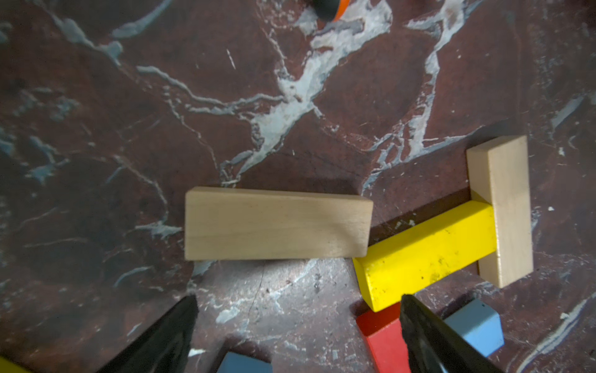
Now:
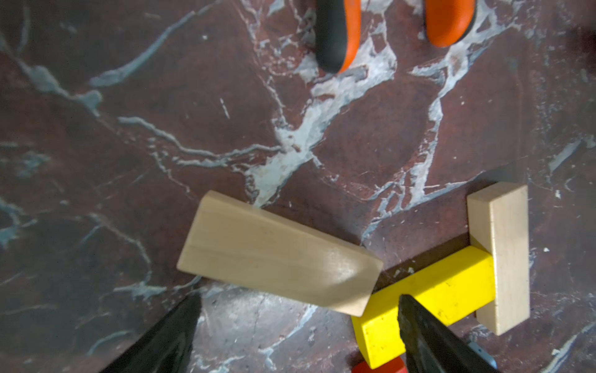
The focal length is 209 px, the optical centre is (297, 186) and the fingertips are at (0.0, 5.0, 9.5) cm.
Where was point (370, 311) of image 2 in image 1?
[372, 256]
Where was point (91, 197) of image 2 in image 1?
[114, 140]
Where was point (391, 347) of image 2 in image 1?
[393, 290]
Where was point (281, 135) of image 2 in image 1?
[283, 86]
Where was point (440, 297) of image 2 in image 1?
[441, 244]
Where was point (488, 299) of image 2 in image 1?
[490, 250]
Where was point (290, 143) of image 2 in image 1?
[292, 93]
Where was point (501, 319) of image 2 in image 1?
[503, 271]
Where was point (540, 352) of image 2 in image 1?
[548, 315]
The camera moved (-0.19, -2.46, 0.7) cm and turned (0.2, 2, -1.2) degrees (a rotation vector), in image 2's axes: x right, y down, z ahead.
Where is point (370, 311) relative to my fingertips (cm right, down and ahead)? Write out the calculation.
Same point in image 1: (372, 256)
Lens distortion: small
Without the rotation = (372, 256) rotated by (-0.2, -2, 1.2) degrees = (362, 257)
Disparity in y = 257 − 311 = -54 px
Pixels from centre = 257 − 186 = 71 px
Depth = (focal length × move down − pixels from centre × move ahead) / disparity = (209 × (-2.46) − 71 × 0.7) / (-54) = (-514.14 − 49.7) / (-54) = -563.84 / (-54) = 10.4 cm
Right of the camera ≈ 3.6 cm
Down from the camera ≈ 5.8 cm
Offset = (right, down, depth) − fingertips = (3.6, 5.8, 10.4) − (0.0, 5.0, 9.5) = (3.6, 0.8, 0.9) cm
Would the fingertips close on that exact spot? maybe
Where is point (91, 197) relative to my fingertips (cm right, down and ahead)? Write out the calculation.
Same point in image 1: (114, 140)
Lens distortion: small
Without the rotation = (114, 140) rotated by (-0.2, -2, 1.2) degrees = (102, 135)
Disparity in y = 135 − 197 = -62 px
Pixels from centre = 135 − 186 = -51 px
Depth = (focal length × move down − pixels from centre × move ahead) / disparity = (209 × (-2.46) − (-51) × 0.7) / (-62) = (-514.14 − (-35.7)) / (-62) = -478.44 / (-62) = 7.7 cm
Right of the camera = (x − centre x) × depth / focal length = (91 − 297) × 7.7 / 209 = -7.6 cm
Down from the camera = (y − centre y) × depth / focal length = (197 − 186) × 7.7 / 209 = 0.4 cm
Offset = (right, down, depth) − fingertips = (-7.6, 0.4, 7.7) − (0.0, 5.0, 9.5) = (-7.6, -4.6, -1.8) cm
Would the fingertips close on that exact spot? no
